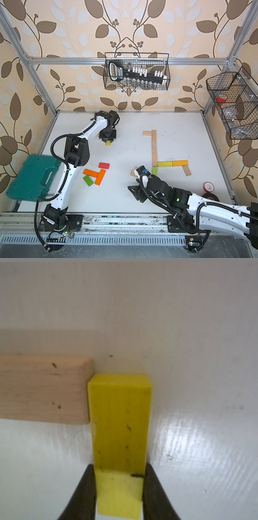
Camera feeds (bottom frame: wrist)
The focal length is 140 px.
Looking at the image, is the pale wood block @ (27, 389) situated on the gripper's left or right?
left

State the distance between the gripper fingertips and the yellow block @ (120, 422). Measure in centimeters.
4.7 centimeters

